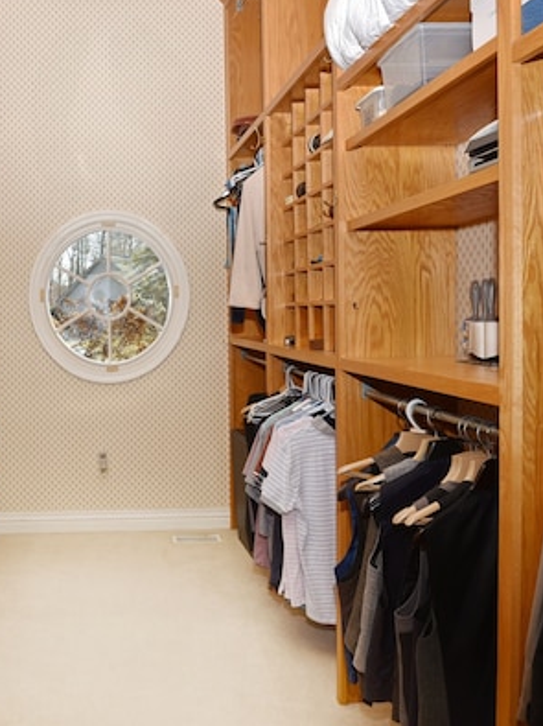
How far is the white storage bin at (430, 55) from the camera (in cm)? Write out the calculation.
Edge pixels: (381, 80), (469, 22)
Real size ~ 25.8 cm
Size in the image = sqrt((469 - 381)**2 + (80 - 22)**2) = 105 px
Focal length ~ 900 px
Distance from the camera = focal length * real size / size in the image = 900 * 25.8 / 105 = 221.1 cm
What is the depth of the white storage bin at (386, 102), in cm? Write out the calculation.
Edge pixels: (362, 125), (412, 87)
Real size ~ 17.5 cm
Size in the image = sqrt((412 - 362)**2 + (125 - 87)**2) = 63 px
Distance from the camera = focal length * real size / size in the image = 900 * 17.5 / 63 = 250.0 cm
